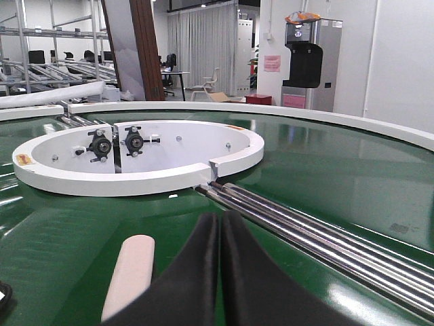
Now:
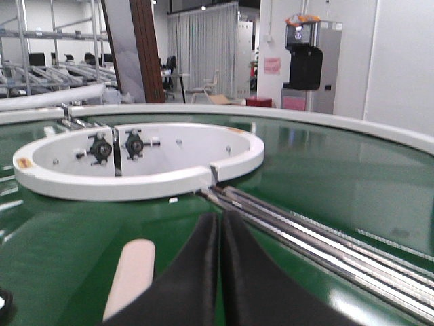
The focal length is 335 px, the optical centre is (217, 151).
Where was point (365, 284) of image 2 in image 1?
[364, 278]
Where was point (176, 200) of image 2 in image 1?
[176, 196]
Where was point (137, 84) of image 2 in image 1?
[137, 82]
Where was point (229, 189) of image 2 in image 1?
[229, 186]
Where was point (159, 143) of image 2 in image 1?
[158, 140]
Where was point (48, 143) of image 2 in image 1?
[48, 140]
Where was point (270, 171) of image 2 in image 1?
[269, 167]
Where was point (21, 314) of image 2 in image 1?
[20, 308]
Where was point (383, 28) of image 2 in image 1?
[383, 26]
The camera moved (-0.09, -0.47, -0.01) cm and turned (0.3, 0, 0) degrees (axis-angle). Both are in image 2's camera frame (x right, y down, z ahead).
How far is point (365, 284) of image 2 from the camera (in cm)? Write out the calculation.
Same point in image 1: (364, 278)
Lens distortion: small
Without the rotation = (364, 278) rotated by (-0.3, 0, 0) degrees = (364, 280)
Parallax in y = 280 - 284 = -4 px, too small to triangulate
Estimated depth ~ 41.0 cm
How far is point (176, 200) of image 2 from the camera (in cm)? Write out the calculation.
Same point in image 1: (176, 196)
Lens distortion: small
Without the rotation = (176, 196) rotated by (-0.3, 0, 0) degrees = (176, 198)
Parallax in y = 198 - 200 = -2 px, too small to triangulate
Estimated depth ~ 64.6 cm
